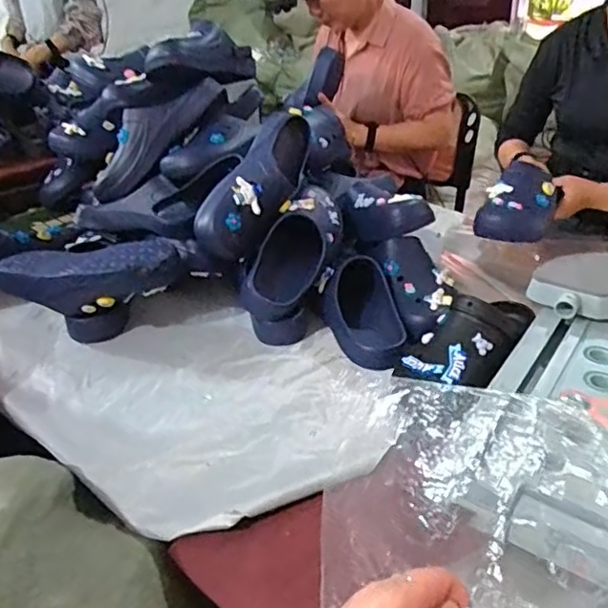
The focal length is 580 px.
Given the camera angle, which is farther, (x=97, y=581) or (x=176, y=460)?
(x=176, y=460)

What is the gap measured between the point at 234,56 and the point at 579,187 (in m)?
0.740

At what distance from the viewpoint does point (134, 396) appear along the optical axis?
2.671ft

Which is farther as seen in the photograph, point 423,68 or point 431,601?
point 423,68

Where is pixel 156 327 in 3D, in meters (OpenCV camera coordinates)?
(-0.241, 0.038, 0.953)

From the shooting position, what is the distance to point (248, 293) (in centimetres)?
88.2

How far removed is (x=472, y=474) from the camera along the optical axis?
0.562 m

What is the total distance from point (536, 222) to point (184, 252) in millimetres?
599

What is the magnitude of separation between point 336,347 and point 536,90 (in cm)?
90.8

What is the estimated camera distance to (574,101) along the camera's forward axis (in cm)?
130.4

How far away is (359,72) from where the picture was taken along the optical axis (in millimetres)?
1599

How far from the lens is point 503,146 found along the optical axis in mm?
1449

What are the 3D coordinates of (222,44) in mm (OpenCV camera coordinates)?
(-165, -523, 1178)

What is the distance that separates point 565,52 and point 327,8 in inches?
24.61

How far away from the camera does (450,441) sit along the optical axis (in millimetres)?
595

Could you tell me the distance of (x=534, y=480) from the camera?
564 millimetres

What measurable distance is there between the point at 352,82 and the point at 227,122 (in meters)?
0.598

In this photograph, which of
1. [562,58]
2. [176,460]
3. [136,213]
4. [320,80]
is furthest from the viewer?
[320,80]

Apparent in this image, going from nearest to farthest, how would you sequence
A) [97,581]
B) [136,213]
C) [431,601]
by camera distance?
1. [431,601]
2. [97,581]
3. [136,213]

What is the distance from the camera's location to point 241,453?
2.313ft

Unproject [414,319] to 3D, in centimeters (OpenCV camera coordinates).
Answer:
(16.6, 2.4, 87.7)

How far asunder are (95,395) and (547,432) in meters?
0.586
